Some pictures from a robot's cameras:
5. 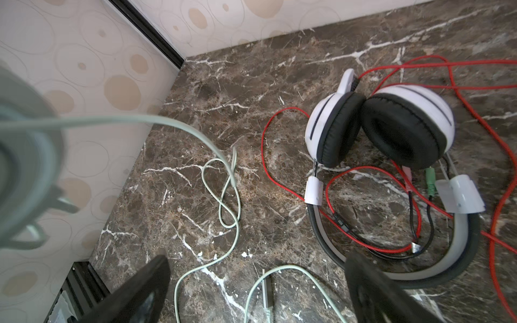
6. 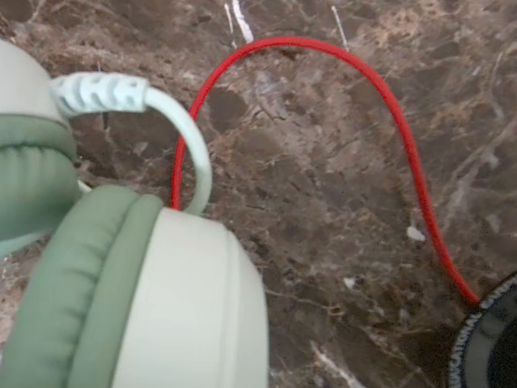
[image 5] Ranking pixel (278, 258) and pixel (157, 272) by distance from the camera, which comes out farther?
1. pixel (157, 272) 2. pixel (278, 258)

2.

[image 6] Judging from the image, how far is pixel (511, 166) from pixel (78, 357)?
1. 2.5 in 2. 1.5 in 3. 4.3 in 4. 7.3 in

4.

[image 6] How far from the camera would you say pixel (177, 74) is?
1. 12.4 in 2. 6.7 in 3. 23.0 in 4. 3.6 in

2.

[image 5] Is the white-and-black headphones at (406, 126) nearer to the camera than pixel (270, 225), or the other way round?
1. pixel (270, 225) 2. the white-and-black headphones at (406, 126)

2.

